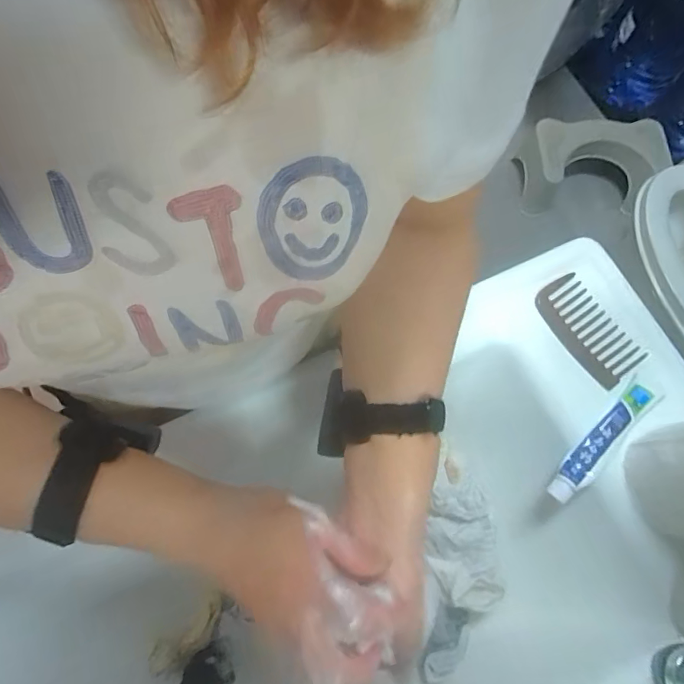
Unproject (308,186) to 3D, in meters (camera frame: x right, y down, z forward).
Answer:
(-0.011, -0.053, 0.158)

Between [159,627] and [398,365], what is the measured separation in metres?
0.449

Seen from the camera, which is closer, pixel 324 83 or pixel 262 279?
pixel 324 83

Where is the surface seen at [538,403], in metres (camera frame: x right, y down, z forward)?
(0.204, 0.063, 0.489)

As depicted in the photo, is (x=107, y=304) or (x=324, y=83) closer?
(x=324, y=83)

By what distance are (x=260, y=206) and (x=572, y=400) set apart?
0.431m

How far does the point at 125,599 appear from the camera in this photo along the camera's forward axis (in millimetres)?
563

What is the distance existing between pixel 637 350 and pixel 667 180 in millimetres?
870

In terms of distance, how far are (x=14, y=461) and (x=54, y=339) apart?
0.141 m

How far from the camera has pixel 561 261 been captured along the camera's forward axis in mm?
521

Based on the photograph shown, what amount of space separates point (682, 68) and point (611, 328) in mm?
1480

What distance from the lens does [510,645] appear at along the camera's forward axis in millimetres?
492

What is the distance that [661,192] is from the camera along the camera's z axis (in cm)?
110.3

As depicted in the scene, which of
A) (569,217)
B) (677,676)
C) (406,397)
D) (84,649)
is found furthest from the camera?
(569,217)

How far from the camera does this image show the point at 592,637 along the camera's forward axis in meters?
0.452

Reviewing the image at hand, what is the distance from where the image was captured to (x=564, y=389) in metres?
0.486

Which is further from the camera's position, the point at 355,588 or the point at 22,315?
the point at 355,588

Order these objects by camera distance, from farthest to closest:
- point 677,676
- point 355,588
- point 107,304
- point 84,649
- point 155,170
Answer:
point 84,649 → point 677,676 → point 355,588 → point 107,304 → point 155,170

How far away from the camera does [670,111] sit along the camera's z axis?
4.982ft

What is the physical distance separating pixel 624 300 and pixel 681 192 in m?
0.810

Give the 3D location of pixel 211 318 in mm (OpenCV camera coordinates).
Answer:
(-52, -9, 183)

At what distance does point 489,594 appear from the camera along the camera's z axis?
503 millimetres

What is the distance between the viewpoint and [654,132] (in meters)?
1.483
